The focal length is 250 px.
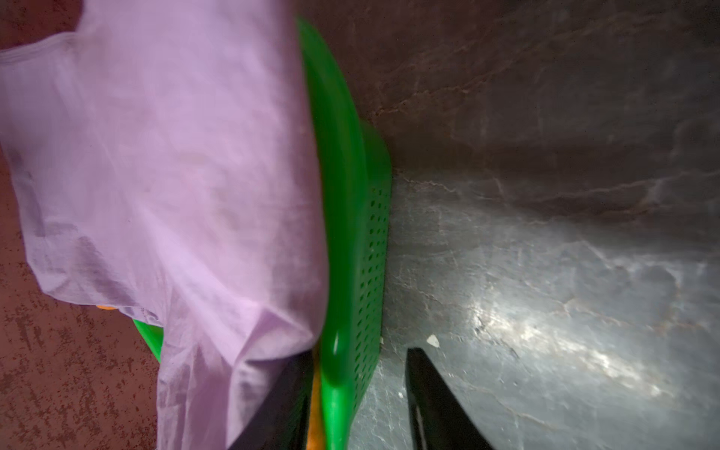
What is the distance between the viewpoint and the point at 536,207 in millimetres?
125

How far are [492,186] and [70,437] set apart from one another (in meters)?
0.791

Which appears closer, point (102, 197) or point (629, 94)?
point (629, 94)

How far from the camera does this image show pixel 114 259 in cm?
24.9

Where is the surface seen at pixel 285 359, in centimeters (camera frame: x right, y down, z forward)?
(-2.4, 4.3, 8.6)

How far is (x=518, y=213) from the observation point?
0.130 meters

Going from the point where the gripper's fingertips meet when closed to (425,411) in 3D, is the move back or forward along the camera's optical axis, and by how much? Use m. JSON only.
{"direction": "back", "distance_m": 0.026}

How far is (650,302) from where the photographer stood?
0.105 m

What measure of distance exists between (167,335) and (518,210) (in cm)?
25.9

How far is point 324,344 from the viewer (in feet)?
0.313

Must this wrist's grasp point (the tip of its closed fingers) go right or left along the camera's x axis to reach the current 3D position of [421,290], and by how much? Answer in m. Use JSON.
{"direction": "right", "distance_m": 0.046}

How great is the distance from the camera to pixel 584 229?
0.377ft

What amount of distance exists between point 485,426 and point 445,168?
0.158m

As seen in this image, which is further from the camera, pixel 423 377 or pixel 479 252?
pixel 479 252

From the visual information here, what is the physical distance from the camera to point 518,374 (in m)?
0.146

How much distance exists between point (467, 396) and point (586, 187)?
0.139 meters

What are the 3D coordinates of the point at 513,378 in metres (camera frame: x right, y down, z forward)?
(0.093, 0.085, 0.148)

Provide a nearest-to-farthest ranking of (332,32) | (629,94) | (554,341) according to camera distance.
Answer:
(629,94) → (554,341) → (332,32)

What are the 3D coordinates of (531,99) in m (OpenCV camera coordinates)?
(0.083, -0.054, 0.118)

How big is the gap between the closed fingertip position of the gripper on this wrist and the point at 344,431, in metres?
0.033

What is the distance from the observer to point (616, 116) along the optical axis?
10.2cm

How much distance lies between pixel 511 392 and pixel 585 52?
16.6 cm

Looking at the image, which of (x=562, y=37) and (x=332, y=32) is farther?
(x=332, y=32)

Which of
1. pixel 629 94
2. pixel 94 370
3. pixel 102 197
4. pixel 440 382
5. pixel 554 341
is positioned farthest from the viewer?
pixel 94 370

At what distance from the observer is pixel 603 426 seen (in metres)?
0.124

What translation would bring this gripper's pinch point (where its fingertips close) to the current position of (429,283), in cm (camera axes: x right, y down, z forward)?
(5.0, -1.2, 7.6)

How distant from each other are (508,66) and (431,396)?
0.137 metres
